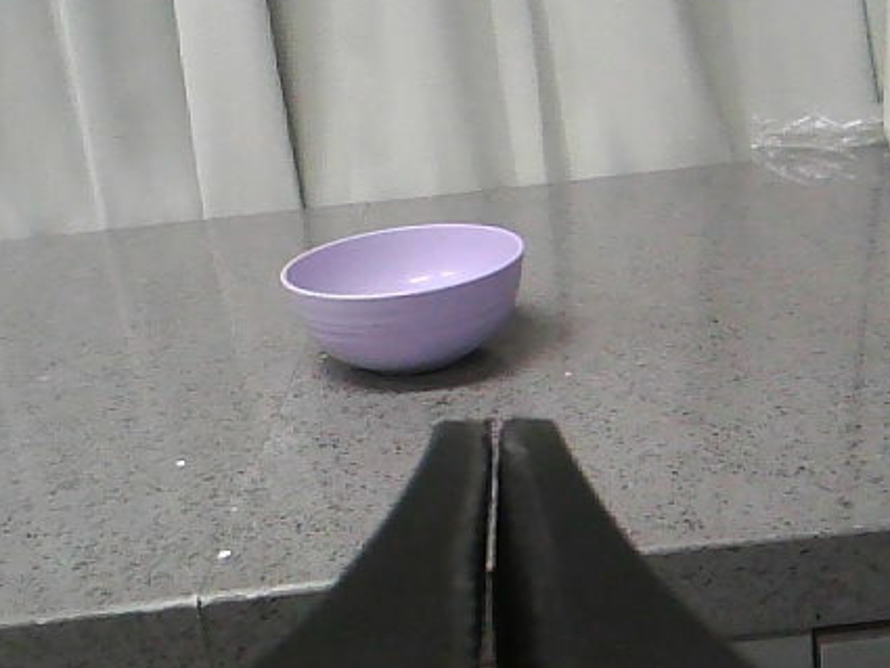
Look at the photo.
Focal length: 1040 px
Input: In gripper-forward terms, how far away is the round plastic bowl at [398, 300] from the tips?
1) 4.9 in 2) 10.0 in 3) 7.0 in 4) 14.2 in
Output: 4
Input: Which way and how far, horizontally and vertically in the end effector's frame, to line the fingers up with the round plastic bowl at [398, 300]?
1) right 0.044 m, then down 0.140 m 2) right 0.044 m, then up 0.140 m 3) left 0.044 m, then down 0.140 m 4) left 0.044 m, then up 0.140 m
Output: 3
